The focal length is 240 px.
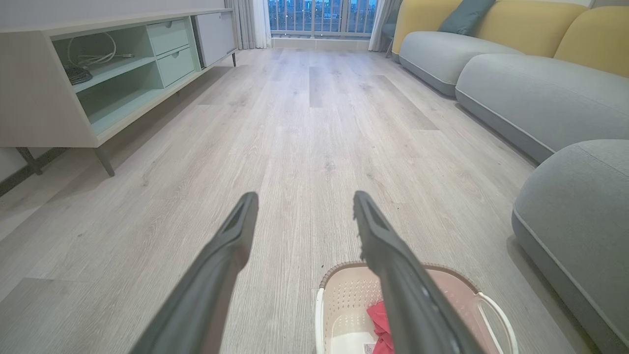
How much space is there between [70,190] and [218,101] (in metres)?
1.003

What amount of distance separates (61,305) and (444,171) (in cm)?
131.1

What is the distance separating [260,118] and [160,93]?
20.62 inches

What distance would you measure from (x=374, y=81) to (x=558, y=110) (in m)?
1.461

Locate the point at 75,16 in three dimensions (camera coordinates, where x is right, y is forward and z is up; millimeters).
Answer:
(-1096, 1047, 714)

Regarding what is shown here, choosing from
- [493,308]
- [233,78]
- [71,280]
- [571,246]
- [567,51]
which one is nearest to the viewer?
[493,308]

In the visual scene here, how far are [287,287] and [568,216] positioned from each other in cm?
66.9

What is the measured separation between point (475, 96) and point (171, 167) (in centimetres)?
173.8

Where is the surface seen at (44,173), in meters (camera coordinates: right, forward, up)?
(-1.126, 0.961, -0.015)

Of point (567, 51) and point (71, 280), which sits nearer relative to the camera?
point (71, 280)

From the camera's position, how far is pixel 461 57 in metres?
1.652

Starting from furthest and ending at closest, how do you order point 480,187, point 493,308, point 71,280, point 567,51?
point 567,51
point 480,187
point 71,280
point 493,308

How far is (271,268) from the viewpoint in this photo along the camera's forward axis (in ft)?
2.098

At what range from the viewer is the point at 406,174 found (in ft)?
3.293

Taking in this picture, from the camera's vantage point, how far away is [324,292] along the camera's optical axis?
0.439 metres

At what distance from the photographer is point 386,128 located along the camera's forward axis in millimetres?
1383

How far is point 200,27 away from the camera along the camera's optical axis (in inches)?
61.45

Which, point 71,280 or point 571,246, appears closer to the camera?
point 571,246

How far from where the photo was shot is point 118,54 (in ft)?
3.610

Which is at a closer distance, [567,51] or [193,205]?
[193,205]

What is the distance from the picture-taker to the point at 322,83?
212.1 centimetres

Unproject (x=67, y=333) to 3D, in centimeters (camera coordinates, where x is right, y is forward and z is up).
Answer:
(-53.8, 49.2, -36.1)

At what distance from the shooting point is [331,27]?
3.714 m
